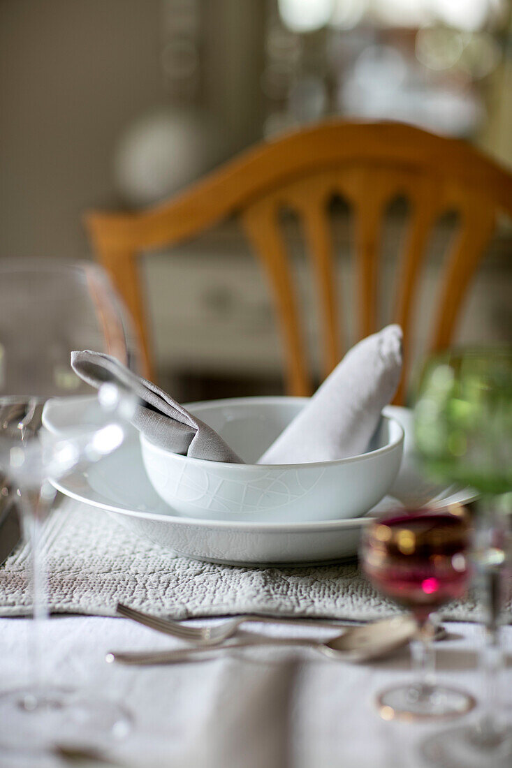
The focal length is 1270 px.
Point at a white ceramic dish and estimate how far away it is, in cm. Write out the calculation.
Location: (222, 535)
Endpoints: (56, 483), (468, 498)
Size in the image = sqrt((468 - 56)^2 + (498 - 483)^2) = 412 px
Actual size: about 24.1 cm
Depth = focal length * actual size / size in the image = 1270 * 24.1 / 412 = 74.3 cm
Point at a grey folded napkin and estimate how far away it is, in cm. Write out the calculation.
Location: (306, 431)
Endpoints: (88, 383), (390, 399)
Size in the image = sqrt((390 - 88)^2 + (399 - 383)^2) = 302 px
Actual size: about 19.2 cm
Depth = focal length * actual size / size in the image = 1270 * 19.2 / 302 = 80.7 cm
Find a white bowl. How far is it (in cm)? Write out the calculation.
Location: (269, 480)
Endpoints: (145, 466), (397, 473)
Size in the image = sqrt((397 - 145)^2 + (473 - 466)^2) = 252 px
Actual size: about 14.8 cm
Depth = focal length * actual size / size in the image = 1270 * 14.8 / 252 = 74.6 cm
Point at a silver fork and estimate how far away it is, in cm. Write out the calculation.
Location: (213, 630)
Endpoints: (116, 609), (358, 623)
Size in the image = sqrt((358 - 116)^2 + (623 - 609)^2) = 242 px
Actual size: about 13.0 cm
Depth = focal length * actual size / size in the image = 1270 * 13.0 / 242 = 68.2 cm
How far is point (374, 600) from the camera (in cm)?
71.4
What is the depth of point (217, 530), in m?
0.717
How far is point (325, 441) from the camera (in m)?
0.794
